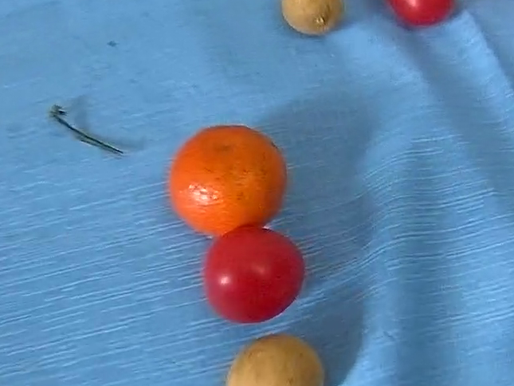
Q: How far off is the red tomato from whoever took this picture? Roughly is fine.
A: Looks like 17 cm.
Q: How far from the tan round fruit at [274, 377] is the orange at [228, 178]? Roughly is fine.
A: Just about 6 cm.
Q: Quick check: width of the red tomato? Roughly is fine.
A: Roughly 3 cm.
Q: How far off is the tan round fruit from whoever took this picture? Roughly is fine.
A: Approximately 16 cm.
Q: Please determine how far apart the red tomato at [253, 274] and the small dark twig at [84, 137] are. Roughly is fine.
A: Approximately 9 cm.
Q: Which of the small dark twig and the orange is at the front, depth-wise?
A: The orange is nearer the lens.
